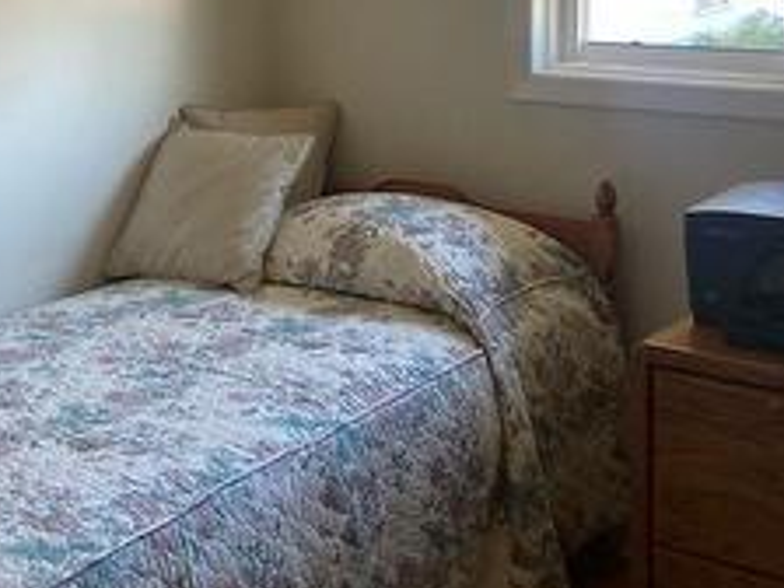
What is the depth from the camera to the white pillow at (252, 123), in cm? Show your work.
Opposite edges: (175, 121), (340, 117)
True size parallel to the image plane ~ 40.5 cm
Apparent size = sqrt((340 - 175)**2 + (121 - 117)**2) = 165 px
Focal length ~ 1360 px
Depth = focal length * true size / apparent size = 1360 * 40.5 / 165 = 333.8 cm
